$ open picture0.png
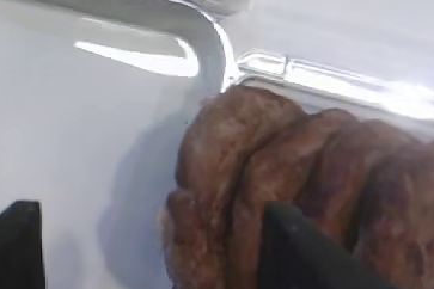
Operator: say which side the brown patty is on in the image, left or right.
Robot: right
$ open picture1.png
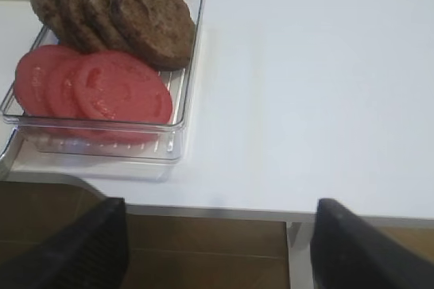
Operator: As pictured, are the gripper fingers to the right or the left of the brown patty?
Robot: right
